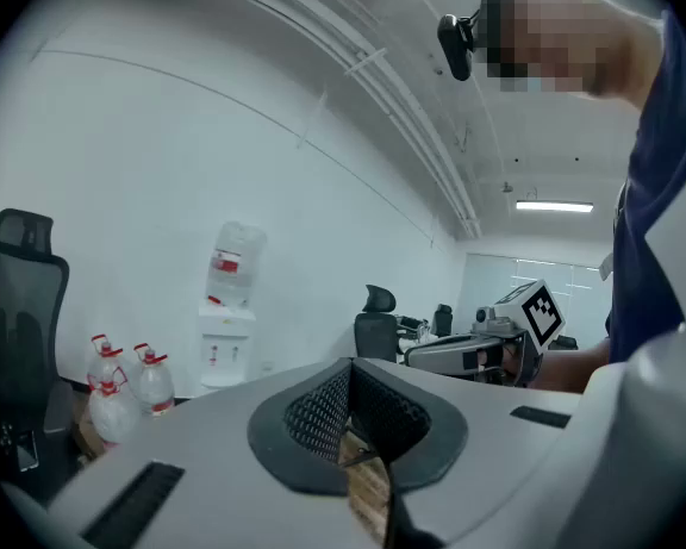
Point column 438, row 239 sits 275.1 cm from the camera.
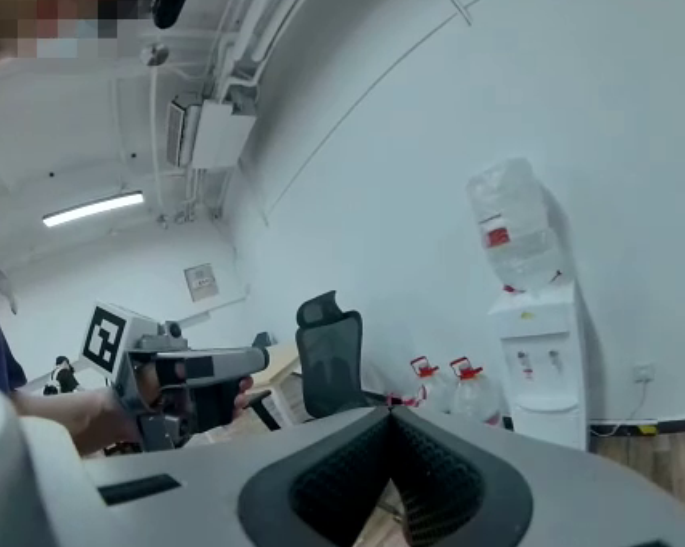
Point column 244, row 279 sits 422.8 cm from the camera.
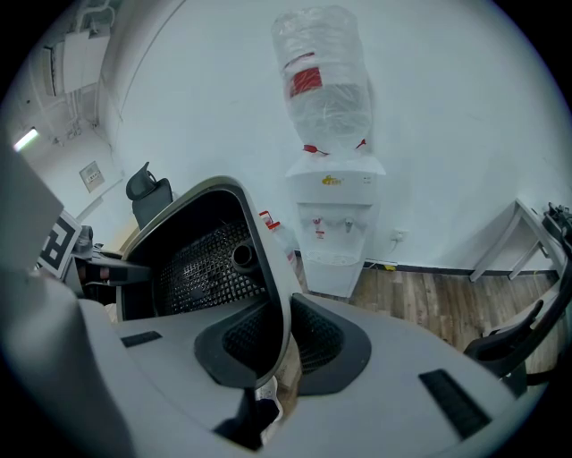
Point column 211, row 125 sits 63.6 cm from the camera.
